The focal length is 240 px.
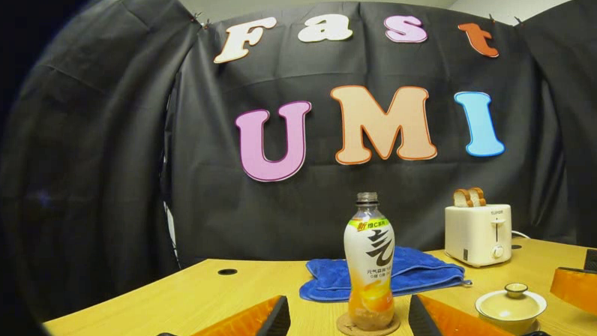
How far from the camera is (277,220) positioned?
77.7 centimetres

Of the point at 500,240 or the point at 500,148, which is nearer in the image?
the point at 500,240

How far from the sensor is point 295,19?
0.961 meters

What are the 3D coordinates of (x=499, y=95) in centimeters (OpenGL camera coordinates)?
(80.1, 38.7, -70.3)

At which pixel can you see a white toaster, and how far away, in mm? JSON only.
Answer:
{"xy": [478, 233], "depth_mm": 409}

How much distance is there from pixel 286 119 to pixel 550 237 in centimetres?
116.3

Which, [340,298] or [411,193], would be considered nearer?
[340,298]

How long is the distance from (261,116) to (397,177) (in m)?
0.538

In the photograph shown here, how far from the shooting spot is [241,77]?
923 mm

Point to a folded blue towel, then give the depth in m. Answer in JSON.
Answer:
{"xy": [422, 267], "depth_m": 0.382}

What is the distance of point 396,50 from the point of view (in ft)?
2.709

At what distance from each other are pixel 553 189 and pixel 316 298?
1.012m

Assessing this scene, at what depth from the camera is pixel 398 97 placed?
2.555 feet

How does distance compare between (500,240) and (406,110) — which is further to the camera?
(406,110)

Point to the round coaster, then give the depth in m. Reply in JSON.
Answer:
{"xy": [367, 328], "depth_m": 0.227}

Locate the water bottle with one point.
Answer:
(370, 262)

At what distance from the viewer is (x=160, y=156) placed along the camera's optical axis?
809 mm

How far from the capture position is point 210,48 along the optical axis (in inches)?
38.21

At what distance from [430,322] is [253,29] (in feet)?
4.250

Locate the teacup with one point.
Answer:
(511,303)

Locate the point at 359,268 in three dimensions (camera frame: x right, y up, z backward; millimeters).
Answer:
(65, -128, -240)

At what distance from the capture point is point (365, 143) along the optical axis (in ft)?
2.524
